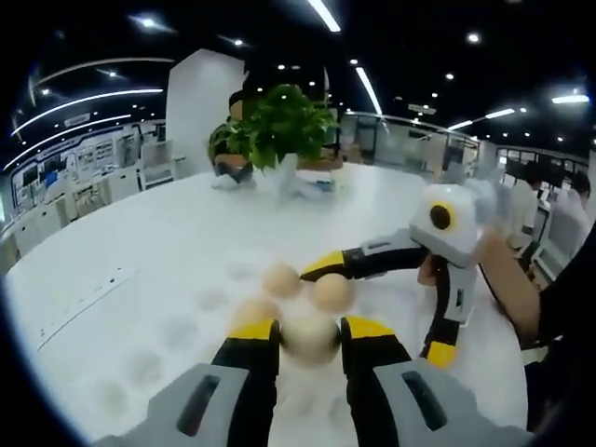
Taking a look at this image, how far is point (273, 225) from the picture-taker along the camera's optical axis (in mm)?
413

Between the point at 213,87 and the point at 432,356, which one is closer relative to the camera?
the point at 432,356

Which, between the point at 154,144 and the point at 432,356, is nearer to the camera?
the point at 432,356

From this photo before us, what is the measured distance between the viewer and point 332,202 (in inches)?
22.52

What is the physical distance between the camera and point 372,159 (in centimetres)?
518.9

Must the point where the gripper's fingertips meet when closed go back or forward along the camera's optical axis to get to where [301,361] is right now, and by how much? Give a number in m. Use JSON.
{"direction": "back", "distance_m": 0.027}

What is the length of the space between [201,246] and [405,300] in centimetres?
32.8

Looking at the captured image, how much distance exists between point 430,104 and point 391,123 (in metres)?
1.343

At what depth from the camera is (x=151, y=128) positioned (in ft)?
10.554

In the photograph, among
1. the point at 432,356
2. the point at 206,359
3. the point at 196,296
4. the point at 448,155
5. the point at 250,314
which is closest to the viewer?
the point at 432,356

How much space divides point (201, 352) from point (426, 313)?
21.8cm

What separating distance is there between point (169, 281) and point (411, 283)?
327mm

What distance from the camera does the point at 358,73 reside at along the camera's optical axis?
3.236m

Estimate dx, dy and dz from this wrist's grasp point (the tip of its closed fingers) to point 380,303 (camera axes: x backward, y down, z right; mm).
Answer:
(-59, 28, 80)

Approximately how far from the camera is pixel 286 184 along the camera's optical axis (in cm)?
59.8

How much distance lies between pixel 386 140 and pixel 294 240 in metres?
5.621

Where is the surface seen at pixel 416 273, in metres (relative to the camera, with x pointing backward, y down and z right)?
(-0.230, 0.062, 0.149)

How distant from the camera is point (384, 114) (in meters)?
4.500

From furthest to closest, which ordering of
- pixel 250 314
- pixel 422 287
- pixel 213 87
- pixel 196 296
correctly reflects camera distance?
pixel 213 87
pixel 422 287
pixel 196 296
pixel 250 314

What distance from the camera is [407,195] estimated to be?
0.749m

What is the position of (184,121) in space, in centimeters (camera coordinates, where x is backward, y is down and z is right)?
(-249.8, -176.3, -201.8)

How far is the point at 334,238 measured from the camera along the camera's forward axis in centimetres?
37.1

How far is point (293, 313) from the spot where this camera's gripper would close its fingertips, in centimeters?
5.5

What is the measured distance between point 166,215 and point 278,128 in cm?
37.6

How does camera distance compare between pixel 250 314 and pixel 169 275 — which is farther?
pixel 169 275

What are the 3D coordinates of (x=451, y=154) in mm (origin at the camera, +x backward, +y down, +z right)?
(-4236, -2088, 4172)

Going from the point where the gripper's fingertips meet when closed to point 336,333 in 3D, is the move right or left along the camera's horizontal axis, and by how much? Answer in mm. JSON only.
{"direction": "right", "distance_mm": 21}
